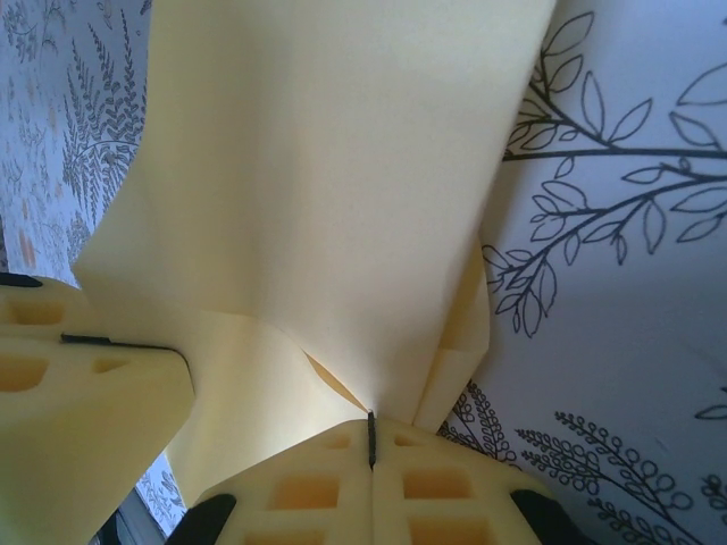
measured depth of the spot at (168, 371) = 8.8 cm
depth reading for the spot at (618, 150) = 5.5 cm
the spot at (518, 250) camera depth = 6.7 cm
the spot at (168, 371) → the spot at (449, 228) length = 6.2 cm
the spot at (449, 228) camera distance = 7.0 cm
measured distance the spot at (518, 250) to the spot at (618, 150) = 1.9 cm
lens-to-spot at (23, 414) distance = 6.3 cm
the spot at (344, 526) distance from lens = 5.6 cm
